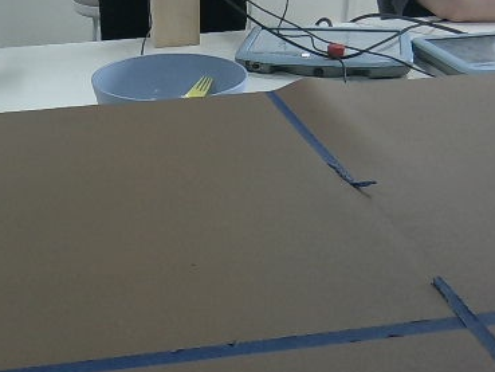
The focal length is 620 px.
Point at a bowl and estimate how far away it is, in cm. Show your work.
Position in the image: (154, 77)
Opposite edges: (91, 82), (244, 70)
Size in pixels = √((244 − 91)² + (82 − 70)²) = 153 px
Physical size ≈ 19.6 cm
Depth = focal length × physical size ÷ size in pixels = 620 × 19.6 ÷ 153 = 79.4 cm
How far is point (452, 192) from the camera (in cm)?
47.9
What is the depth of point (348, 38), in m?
1.148
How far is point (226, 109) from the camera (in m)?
0.653
